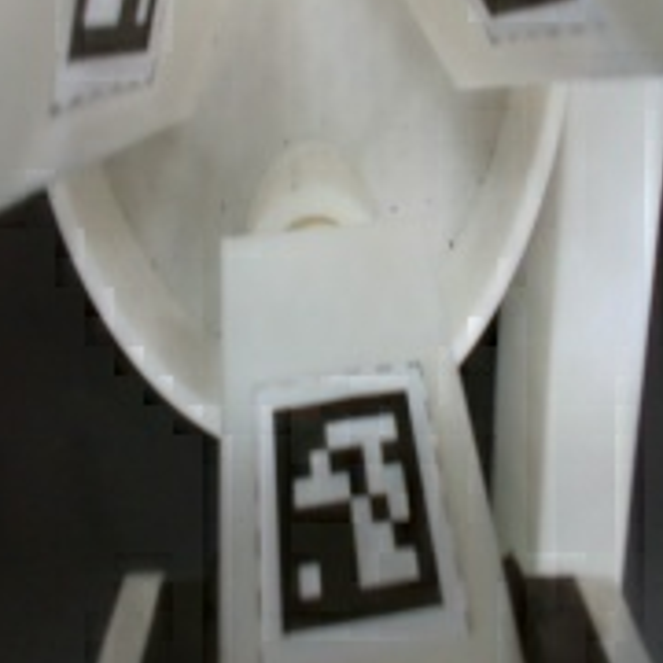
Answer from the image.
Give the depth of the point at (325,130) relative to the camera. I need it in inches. 5.1
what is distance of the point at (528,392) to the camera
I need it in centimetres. 13.4
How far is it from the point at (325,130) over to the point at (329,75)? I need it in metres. 0.007
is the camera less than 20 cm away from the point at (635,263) Yes
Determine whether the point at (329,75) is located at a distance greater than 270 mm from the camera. No
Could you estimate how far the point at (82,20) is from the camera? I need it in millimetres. 64
